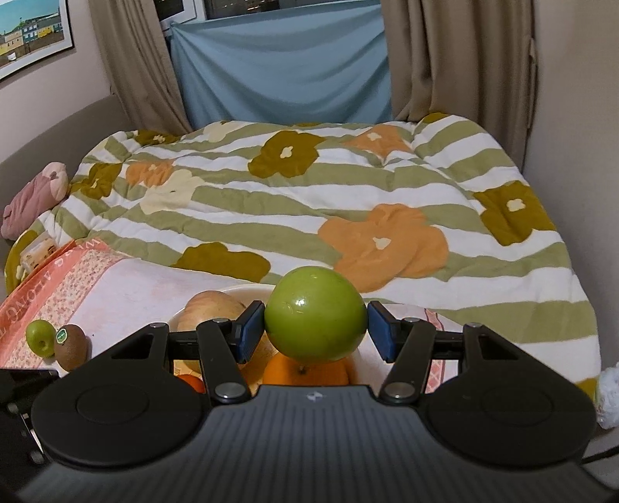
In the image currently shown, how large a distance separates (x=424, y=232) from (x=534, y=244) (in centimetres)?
25.2

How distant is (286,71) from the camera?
1252mm

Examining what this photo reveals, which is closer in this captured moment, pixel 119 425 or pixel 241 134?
pixel 119 425

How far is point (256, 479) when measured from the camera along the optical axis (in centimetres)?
3.3

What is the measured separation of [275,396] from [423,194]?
0.678 metres

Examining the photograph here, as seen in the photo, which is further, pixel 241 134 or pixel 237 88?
pixel 237 88

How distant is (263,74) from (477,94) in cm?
101.1

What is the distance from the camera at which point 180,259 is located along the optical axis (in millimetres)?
662

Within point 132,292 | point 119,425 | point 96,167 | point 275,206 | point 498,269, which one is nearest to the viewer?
point 119,425

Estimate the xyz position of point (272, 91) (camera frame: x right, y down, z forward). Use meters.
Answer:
(-0.205, -0.746, 1.328)

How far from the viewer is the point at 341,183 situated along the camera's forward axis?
0.731m

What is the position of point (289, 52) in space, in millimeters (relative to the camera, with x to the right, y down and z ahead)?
(-116, -898, 1186)

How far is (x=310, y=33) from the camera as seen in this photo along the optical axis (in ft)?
3.629

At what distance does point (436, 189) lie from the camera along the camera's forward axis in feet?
2.144

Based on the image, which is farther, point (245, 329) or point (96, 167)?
point (96, 167)

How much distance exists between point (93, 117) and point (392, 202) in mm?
1562

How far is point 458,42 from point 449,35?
44 millimetres

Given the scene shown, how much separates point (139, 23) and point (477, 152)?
166.5 cm

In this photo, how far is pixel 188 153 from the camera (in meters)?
1.101

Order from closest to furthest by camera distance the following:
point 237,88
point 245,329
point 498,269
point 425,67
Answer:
point 245,329 → point 498,269 → point 425,67 → point 237,88

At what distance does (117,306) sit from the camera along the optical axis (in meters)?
0.310

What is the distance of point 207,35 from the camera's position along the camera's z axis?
1172 millimetres

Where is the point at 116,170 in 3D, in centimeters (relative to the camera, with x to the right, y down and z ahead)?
(-81.6, -27.8, 97.3)
